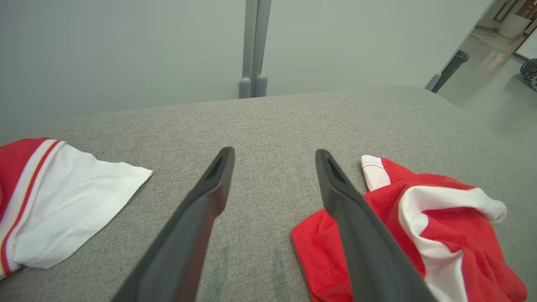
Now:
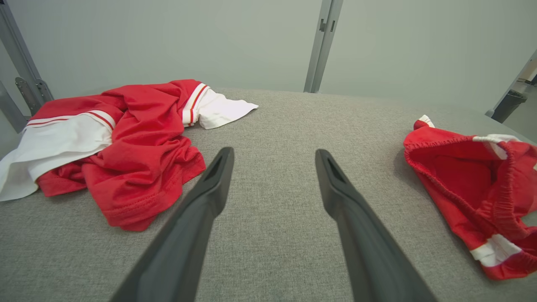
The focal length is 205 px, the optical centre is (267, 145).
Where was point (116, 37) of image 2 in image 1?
out of view
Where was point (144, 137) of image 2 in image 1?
out of view
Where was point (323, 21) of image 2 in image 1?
out of view
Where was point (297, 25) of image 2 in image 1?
out of view
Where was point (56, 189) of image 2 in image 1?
out of view
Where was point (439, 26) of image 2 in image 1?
out of view
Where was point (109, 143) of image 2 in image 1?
out of view
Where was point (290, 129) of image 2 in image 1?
hidden
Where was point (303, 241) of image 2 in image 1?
out of view
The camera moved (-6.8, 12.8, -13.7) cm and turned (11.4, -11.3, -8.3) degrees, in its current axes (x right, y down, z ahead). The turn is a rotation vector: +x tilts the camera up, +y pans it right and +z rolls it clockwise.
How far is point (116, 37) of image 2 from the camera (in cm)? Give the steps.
Same point in image 1: out of view, so can't triangulate
Estimated depth ≈ 62.6 cm
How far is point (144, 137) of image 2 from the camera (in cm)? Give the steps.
Same point in image 1: out of view, so can't triangulate
Estimated depth ≈ 20.2 cm
